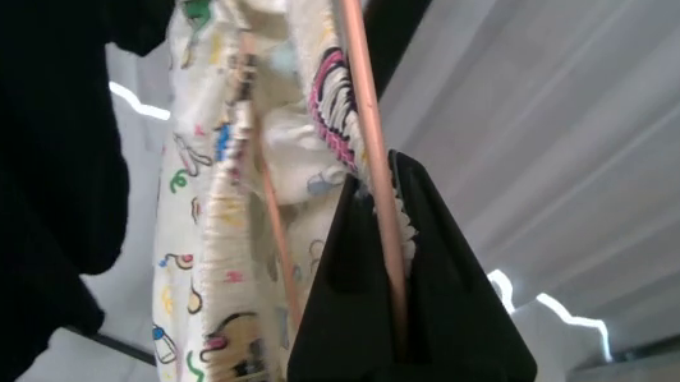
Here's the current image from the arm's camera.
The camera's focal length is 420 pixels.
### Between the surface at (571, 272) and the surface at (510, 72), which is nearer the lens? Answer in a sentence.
The surface at (510, 72) is closer.

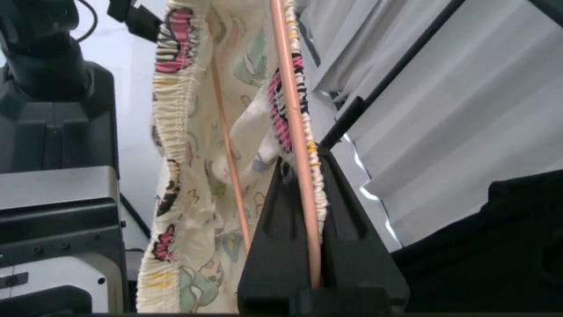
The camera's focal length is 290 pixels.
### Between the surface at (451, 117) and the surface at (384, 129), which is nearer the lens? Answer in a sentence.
The surface at (451, 117) is closer.

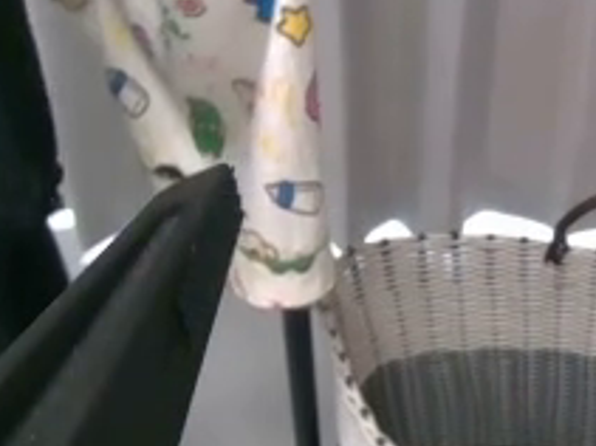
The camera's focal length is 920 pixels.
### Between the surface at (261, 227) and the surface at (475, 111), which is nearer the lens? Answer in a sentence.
The surface at (261, 227) is closer.

